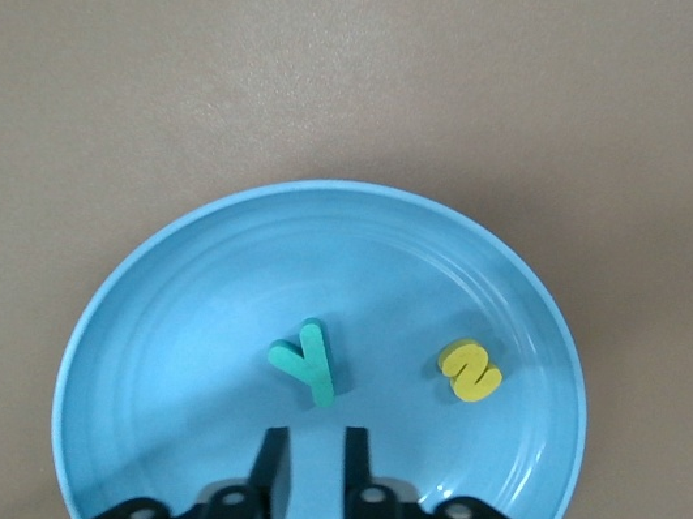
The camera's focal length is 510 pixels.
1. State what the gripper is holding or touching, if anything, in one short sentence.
The gripper isn't visibly holding anything; its jaws are open and empty.
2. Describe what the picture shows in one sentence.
A gripper with two black jaws is over a round blue plate on a brownish-grey surface, with a teal Y-shaped piece and a yellow S-like piece lying on the plate.
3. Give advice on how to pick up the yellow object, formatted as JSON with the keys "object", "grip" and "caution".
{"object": "yellow letter-shaped piece", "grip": "close the jaws gently on opposite sides of the piece", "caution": "avoid pressing down hard on the surface beneath it"}
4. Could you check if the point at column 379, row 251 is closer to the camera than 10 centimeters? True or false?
False
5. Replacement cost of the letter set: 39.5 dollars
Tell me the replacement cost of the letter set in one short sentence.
The replacement cost of the letter set is 39.5 dollars.
